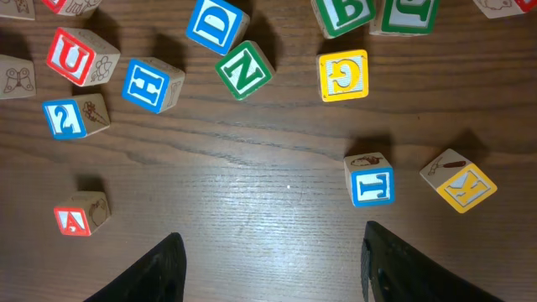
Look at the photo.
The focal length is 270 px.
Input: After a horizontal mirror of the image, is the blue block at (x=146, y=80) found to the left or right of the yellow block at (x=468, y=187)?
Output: right
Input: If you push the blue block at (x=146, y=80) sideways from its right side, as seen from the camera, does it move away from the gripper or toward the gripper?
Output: away from the gripper
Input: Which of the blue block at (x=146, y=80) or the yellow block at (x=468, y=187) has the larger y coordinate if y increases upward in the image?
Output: the blue block
